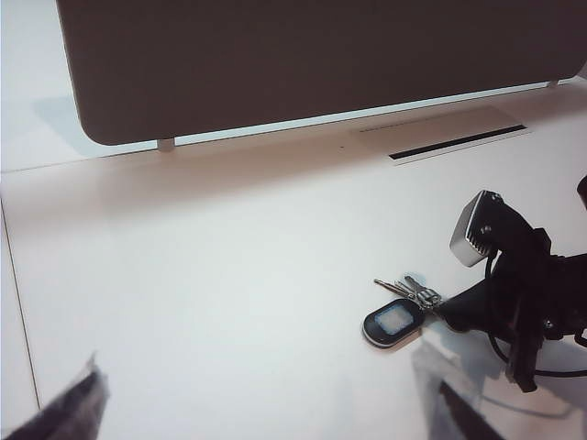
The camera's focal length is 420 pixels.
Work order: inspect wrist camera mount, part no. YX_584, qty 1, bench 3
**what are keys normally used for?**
opening and securing locks

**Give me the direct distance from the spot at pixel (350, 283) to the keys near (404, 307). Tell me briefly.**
Best guess: 2.4 inches.

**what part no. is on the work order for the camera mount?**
YX_584

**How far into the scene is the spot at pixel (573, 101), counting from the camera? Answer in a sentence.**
The camera is 39.9 inches from the spot at pixel (573, 101).

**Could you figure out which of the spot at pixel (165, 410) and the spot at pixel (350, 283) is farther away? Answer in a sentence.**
The spot at pixel (350, 283) lies farther out.

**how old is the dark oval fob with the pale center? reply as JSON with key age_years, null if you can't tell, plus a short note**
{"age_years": null, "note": "can't tell the age from a photo"}

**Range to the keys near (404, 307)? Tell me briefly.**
Estimated at 16.6 inches.

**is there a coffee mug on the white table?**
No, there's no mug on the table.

